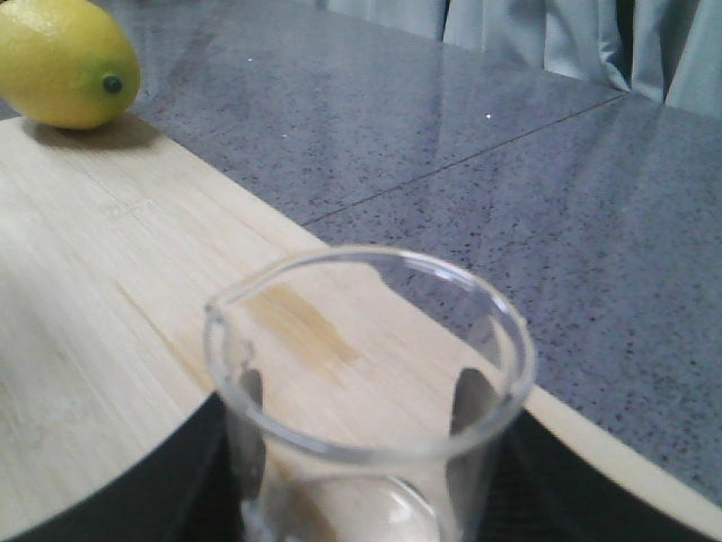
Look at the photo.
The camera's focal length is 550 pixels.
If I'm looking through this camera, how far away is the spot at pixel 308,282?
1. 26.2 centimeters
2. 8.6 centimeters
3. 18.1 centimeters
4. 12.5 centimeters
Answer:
4. 12.5 centimeters
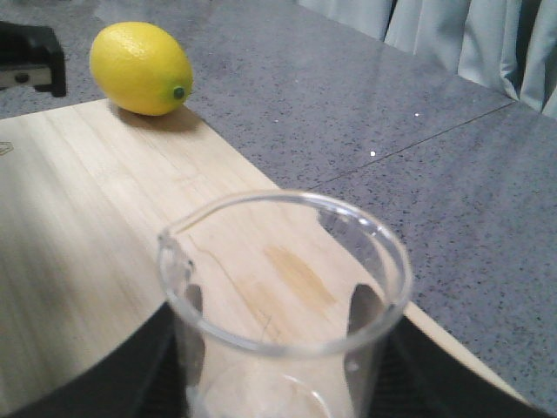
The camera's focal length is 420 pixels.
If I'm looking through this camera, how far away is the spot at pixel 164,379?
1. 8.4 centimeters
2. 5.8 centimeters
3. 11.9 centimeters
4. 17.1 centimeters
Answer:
1. 8.4 centimeters
